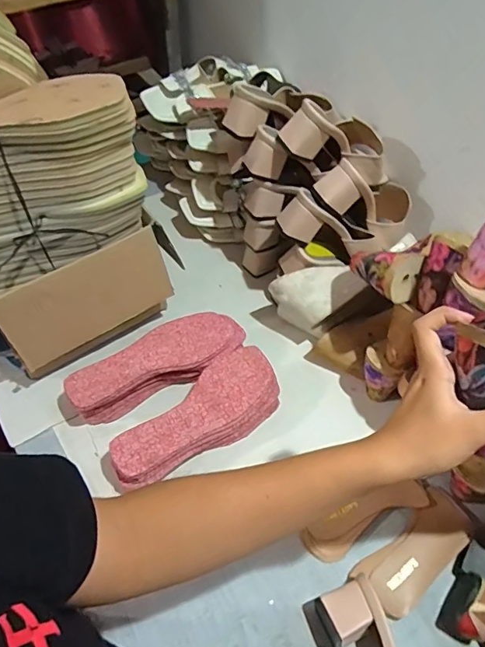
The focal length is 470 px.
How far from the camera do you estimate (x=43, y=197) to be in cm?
53.0

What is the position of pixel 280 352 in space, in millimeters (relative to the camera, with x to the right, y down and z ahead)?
(60, 46, 728)

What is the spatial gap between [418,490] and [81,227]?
0.539 metres

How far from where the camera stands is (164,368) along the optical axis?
647 millimetres

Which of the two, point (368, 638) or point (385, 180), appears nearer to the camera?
point (368, 638)

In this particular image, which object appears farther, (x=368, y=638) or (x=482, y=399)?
(x=368, y=638)

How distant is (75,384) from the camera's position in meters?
0.605

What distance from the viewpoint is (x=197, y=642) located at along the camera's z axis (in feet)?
1.641

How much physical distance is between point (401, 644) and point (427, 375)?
0.363 metres

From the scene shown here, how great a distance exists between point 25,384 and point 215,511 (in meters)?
0.453

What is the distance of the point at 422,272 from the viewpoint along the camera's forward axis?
0.575 meters

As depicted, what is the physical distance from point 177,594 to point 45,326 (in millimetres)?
366

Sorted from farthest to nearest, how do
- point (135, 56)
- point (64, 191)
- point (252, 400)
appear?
point (135, 56) > point (252, 400) > point (64, 191)

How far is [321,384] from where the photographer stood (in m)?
0.690

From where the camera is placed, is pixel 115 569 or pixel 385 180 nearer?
pixel 115 569

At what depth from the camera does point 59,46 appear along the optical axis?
1.070 meters

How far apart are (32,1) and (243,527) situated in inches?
34.96

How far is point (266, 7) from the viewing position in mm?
920

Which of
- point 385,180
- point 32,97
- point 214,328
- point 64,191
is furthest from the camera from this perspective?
point 385,180

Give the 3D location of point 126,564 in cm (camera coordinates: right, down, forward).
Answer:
(-8.0, 16.6, 31.8)

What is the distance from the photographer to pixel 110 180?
0.561 metres

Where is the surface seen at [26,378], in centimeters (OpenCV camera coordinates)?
(-31.1, 7.9, 66.7)

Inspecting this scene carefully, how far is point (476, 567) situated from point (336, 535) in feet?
0.513
